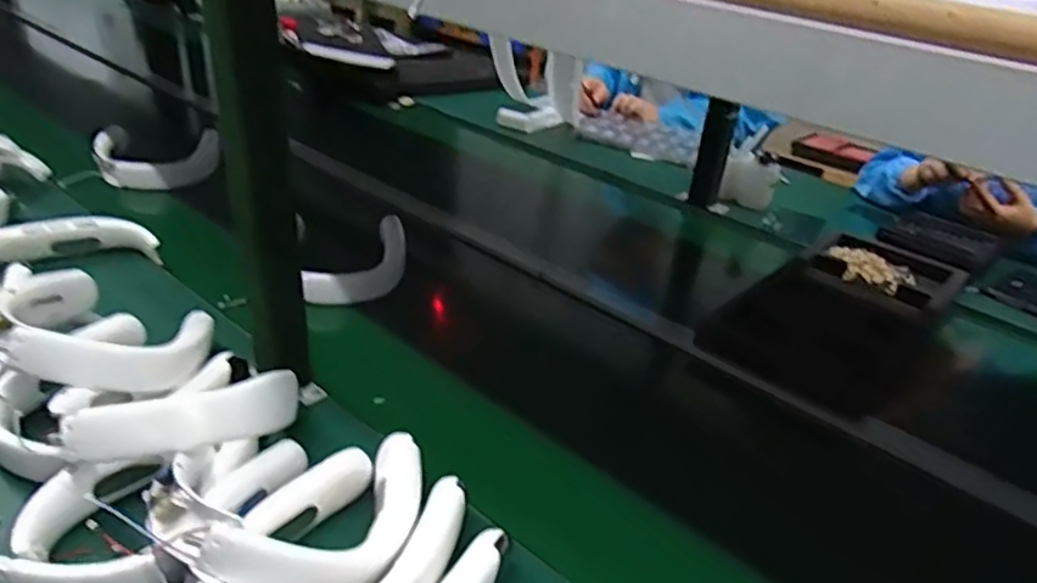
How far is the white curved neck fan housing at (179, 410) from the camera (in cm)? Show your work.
Opposite edges: (61, 445), (298, 397)
Physical size ≈ 20.2 cm
Apparent size = √((298 − 61)² + (445 − 397)²) = 242 px
Focal length ≈ 710 px
Distance from the camera = focal length × physical size ÷ apparent size = 710 × 20.2 ÷ 242 = 59.3 cm
